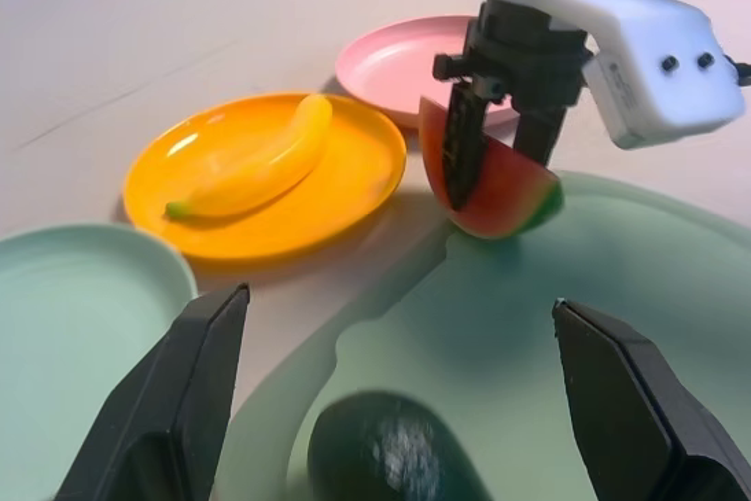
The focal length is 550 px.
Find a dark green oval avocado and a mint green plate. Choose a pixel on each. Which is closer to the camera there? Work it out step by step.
Dark green oval avocado: pixel (391, 472), depth ≈ 17.5 cm
Mint green plate: pixel (37, 320), depth ≈ 33.3 cm
Depths: 17.5 < 33.3
Closer: dark green oval avocado
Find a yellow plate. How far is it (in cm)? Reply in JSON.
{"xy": [359, 173], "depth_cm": 39.8}
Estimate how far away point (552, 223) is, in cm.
34.9
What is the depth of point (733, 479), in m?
0.073
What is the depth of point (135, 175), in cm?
39.9
